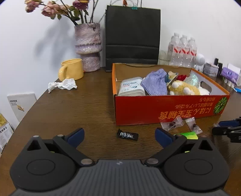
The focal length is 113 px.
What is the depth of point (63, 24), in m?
0.47
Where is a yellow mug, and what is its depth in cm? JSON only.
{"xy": [72, 69], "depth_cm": 41.4}
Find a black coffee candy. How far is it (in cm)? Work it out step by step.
Position in the image: (127, 134)
Edge pixels: (117, 132), (138, 137)
Size in the image = sqrt((138 - 117)**2 + (137 - 132)**2) = 22 px
Actual size ~ 4.0 cm
Depth = focal length * actual size / size in the image = 113 * 4.0 / 22 = 20.5 cm
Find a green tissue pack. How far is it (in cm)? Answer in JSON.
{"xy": [189, 134], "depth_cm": 16.9}
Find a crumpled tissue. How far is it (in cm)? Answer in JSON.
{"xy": [64, 84], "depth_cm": 37.5}
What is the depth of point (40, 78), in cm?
63.2
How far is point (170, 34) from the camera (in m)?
0.54
